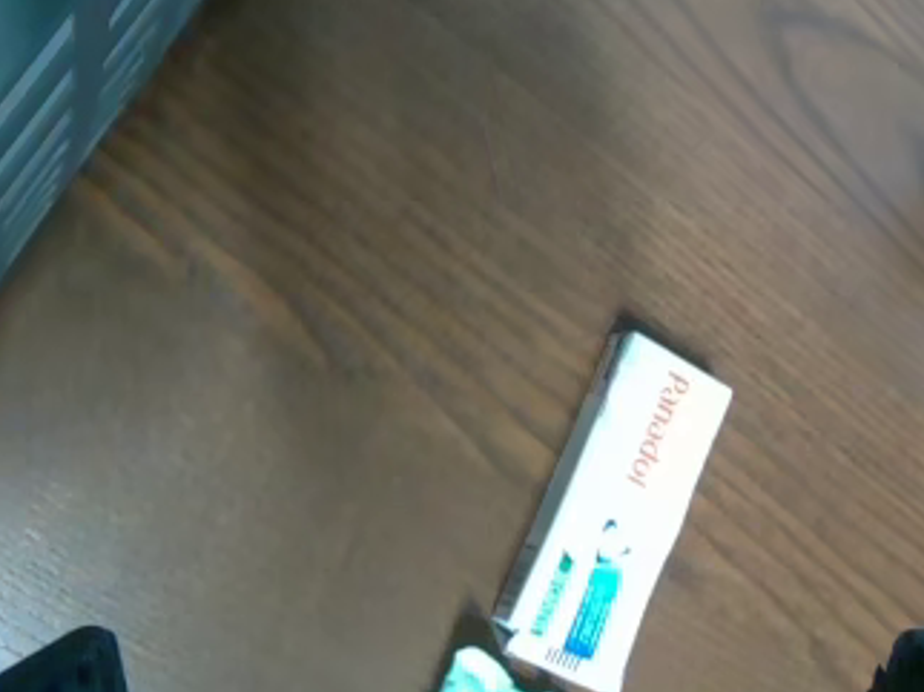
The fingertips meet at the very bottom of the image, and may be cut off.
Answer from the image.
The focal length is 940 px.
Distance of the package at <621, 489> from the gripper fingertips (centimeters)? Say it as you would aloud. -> Twenty-six centimetres.
